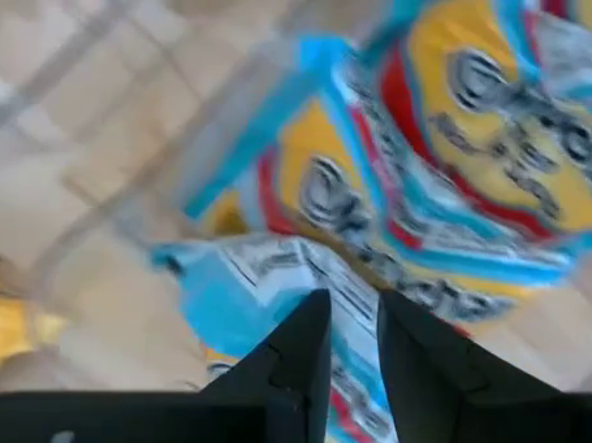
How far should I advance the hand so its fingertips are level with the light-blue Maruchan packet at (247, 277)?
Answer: 22 millimeters
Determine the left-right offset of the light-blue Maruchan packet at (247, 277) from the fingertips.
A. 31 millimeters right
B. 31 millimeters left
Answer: B
